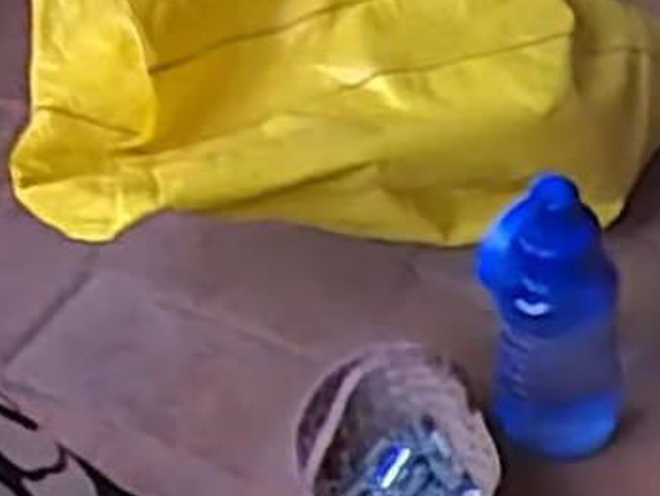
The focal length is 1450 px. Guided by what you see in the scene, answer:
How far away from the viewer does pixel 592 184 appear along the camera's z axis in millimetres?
987

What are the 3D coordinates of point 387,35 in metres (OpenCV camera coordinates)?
(0.041, -0.151, 1.032)

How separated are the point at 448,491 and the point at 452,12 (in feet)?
1.13

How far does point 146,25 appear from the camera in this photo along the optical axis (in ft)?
3.23

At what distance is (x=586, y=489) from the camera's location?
947mm

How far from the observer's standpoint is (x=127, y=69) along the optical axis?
982mm

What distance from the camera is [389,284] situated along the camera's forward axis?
1.11m

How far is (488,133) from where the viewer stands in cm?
92.9

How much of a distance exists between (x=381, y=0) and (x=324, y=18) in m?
0.04

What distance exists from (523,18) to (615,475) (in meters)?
0.33

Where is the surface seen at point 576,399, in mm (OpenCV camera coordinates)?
(168, 103, 980)

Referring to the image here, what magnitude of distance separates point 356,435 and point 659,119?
37.9 centimetres

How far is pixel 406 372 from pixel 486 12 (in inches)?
10.60

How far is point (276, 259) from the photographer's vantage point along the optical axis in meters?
1.15

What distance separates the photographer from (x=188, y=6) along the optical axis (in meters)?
0.98

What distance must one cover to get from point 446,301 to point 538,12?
0.23m

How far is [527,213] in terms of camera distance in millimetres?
844

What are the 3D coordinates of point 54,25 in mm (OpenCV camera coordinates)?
(-190, -154, 1029)
